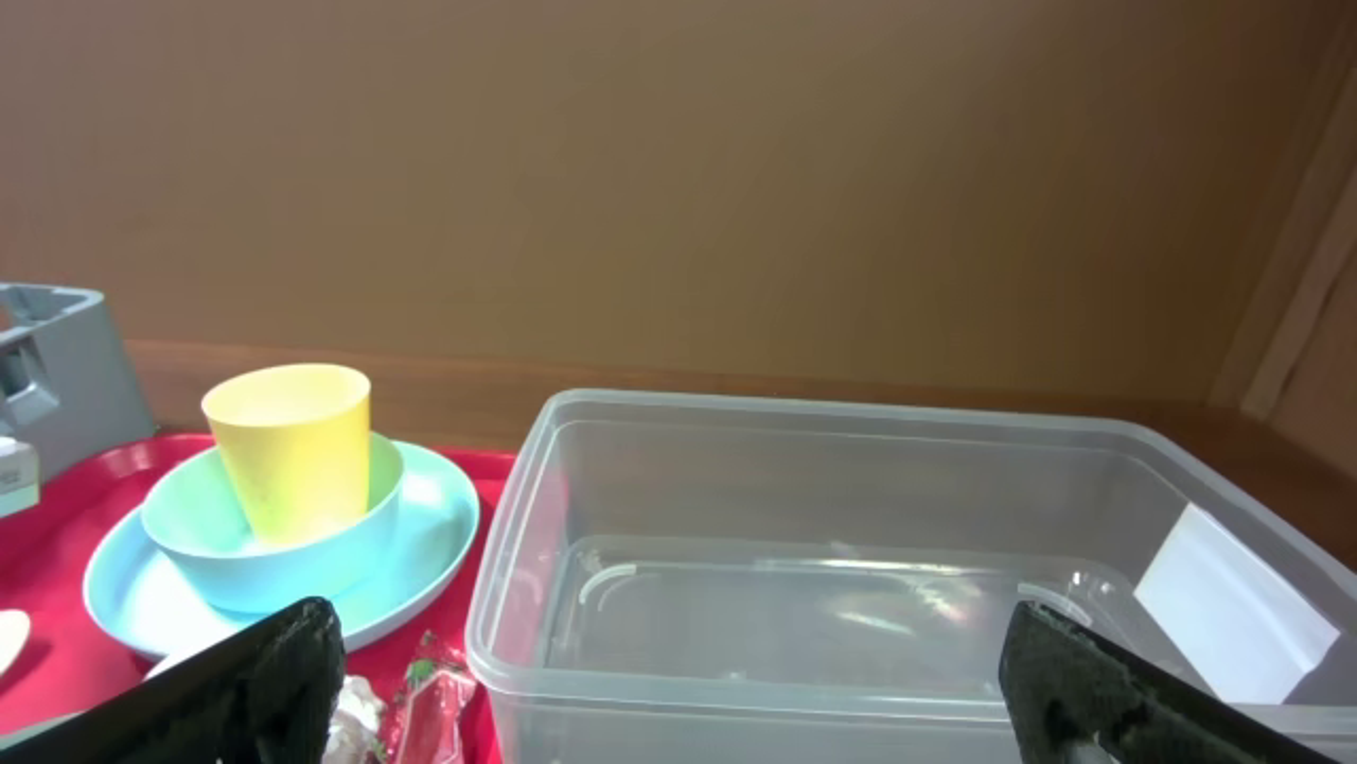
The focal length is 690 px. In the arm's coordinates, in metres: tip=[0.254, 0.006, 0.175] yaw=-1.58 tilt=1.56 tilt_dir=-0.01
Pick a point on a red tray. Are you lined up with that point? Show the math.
Red tray: at (73, 669)
Where the gripper would land if lowered vertically: below the picture
Error right in the picture ≈ -0.249 m
Error up in the picture ≈ 0.143 m
Picture right, in the arm's axes = (cos(yaw), sin(yaw)) = (cos(-1.58), sin(-1.58)) = (-0.009, -1.000)
Picture up, in the arm's axes = (-sin(yaw), cos(yaw)) = (1.000, -0.009)
Move = error right × picture right + error up × picture up = -0.249 × (-0.009, -1.000) + 0.143 × (1.000, -0.009) = (0.145, 0.248) m
Target = tip + move = (0.254, 0.006) + (0.145, 0.248) = (0.399, 0.254) m
Distance to move = √(0.145² + 0.248²) = 0.287 m
Lined up (within 0.02 m)? 0.287 ≥ 0.02, so no
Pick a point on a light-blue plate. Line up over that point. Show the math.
Light-blue plate: at (143, 603)
Where the gripper would land if lowered vertically: below the picture
Error right in the picture ≈ -0.240 m
Error up in the picture ≈ 0.175 m
Picture right, in the arm's axes = (cos(yaw), sin(yaw)) = (cos(-1.58), sin(-1.58)) = (-0.009, -1.000)
Picture up, in the arm's axes = (-sin(yaw), cos(yaw)) = (1.000, -0.009)
Move = error right × picture right + error up × picture up = -0.240 × (-0.009, -1.000) + 0.175 × (1.000, -0.009) = (0.177, 0.238) m
Target = tip + move = (0.254, 0.006) + (0.177, 0.238) = (0.431, 0.244) m
Distance to move = √(0.177² + 0.238²) = 0.297 m
Lined up already (within 0.02 m)? 0.297 ≥ 0.02, so no
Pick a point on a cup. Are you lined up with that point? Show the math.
Cup: at (285, 412)
Where the gripper would land if lowered vertically: below the picture
Error right in the picture ≈ -0.186 m
Error up in the picture ≈ 0.227 m
Picture right, in the arm's axes = (cos(yaw), sin(yaw)) = (cos(-1.58), sin(-1.58)) = (-0.009, -1.000)
Picture up, in the arm's axes = (-sin(yaw), cos(yaw)) = (1.000, -0.009)
Move = error right × picture right + error up × picture up = -0.186 × (-0.009, -1.000) + 0.227 × (1.000, -0.009) = (0.229, 0.184) m
Target = tip + move = (0.254, 0.006) + (0.229, 0.184) = (0.483, 0.190) m
Distance to move = √(0.229² + 0.184²) = 0.294 m
Lined up (within 0.02 m)? 0.294 ≥ 0.02, so no
